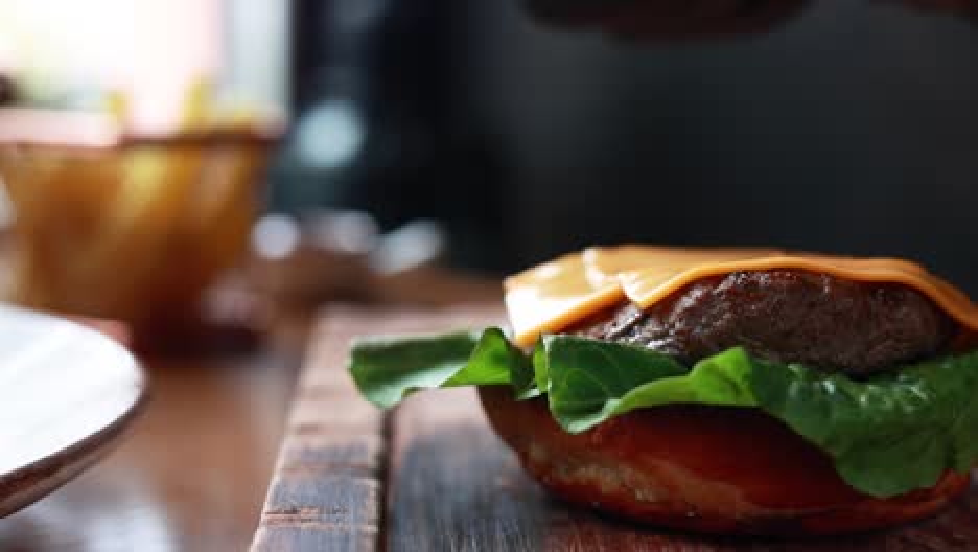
How much does the toasted bottom bun located at (701,471) measure along its longest side? No need to be exact. -> 10cm
what is distance of the green lettuce leaf located at (437,364) to the camera
No need to be exact. -> 48cm
Give the depth of the beef patty located at (786,320) relative to the camera. No need to be exact. -> 42cm
How far is the beef patty located at (786,320) from the green lettuce leaf located at (437,364)? No need to be exact. -> 10cm
